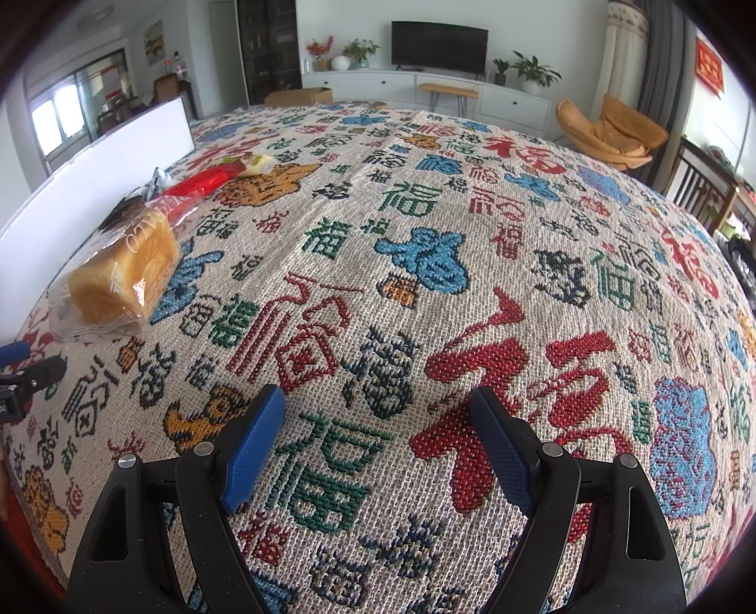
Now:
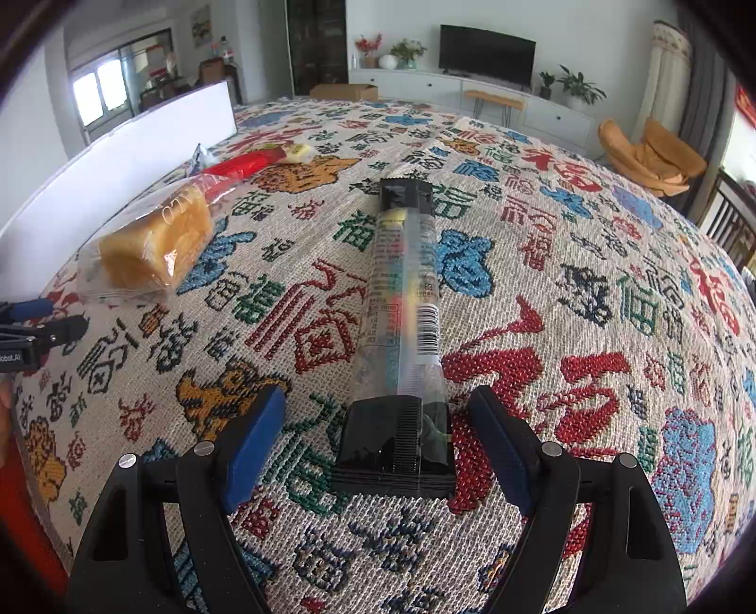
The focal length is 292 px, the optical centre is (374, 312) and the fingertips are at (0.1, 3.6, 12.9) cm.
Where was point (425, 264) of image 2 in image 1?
[397, 265]
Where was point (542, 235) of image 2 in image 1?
[512, 224]
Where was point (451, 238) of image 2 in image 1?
[420, 236]
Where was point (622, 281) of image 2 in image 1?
[596, 260]
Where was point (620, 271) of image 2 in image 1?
[593, 251]
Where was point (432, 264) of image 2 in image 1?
[404, 265]
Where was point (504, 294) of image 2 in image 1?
[480, 287]
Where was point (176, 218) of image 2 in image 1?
[141, 245]
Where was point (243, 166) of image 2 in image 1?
[203, 183]
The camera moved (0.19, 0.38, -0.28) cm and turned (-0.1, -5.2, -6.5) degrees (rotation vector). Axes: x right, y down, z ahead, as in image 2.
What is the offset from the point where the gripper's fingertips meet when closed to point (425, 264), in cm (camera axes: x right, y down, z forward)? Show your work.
Match in image 1: (397, 265)
Lens distortion: small
Without the rotation = (397, 265) rotated by (0.1, 5.2, 6.5) degrees = (429, 268)
Parallax in x = 429 − 425 = 4 px, too small to triangulate
Depth by eye ≈ 15.4 cm
Right of the camera = (x − centre x) × depth / focal length = (425 − 374) × 15.4 / 292 = 2.7 cm
Down from the camera = (y − centre y) × depth / focal length = (264 − 312) × 15.4 / 292 = -2.5 cm
From the fingertips = (right, down, depth) − fingertips = (2.7, -2.5, 15.4) − (0.1, 3.6, 12.9) = (2.6, -6.1, 2.5) cm
Is that point where the fingertips would close? no
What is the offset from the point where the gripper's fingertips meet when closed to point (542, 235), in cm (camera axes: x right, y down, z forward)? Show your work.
Match in image 1: (512, 224)
Lens distortion: too large to triangulate
Depth by eye ≈ 17.9 cm
Right of the camera ≈ 12.1 cm
Down from the camera ≈ -5.5 cm
From the fingertips = (right, down, depth) − fingertips = (12.1, -5.5, 17.9) − (0.1, 3.6, 12.9) = (12.0, -9.1, 5.0) cm
Is that point where the fingertips would close? no
